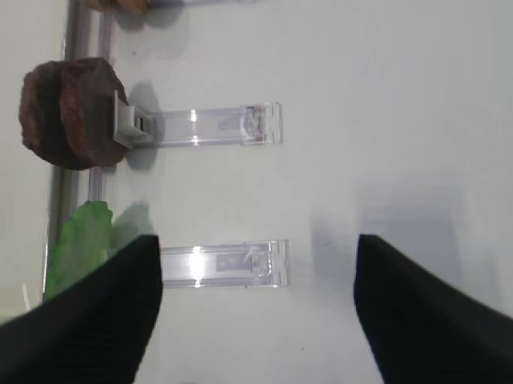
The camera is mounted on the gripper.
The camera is 34 centimetres above the table.
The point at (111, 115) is 5 centimetres above the table.
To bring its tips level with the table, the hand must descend 22 centimetres.
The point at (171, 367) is 0 centimetres above the table.
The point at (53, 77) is 7 centimetres above the table.
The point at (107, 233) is 4 centimetres above the table.
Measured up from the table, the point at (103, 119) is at 6 centimetres.
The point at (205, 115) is 0 centimetres above the table.
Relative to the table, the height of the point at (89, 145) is 7 centimetres.
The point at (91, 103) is 8 centimetres above the table.
